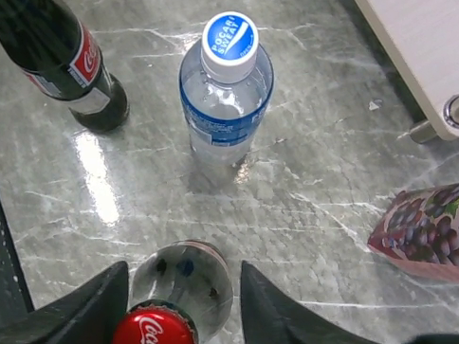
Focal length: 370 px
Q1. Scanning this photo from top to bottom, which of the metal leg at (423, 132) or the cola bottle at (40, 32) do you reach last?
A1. the metal leg

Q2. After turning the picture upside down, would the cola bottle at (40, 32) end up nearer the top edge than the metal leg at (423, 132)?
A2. no

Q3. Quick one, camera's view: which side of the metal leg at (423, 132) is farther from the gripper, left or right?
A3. right

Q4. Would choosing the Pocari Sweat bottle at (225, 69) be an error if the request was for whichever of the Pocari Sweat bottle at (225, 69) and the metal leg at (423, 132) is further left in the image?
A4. no

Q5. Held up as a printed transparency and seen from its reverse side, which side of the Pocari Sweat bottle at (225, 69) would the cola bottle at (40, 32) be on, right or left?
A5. right

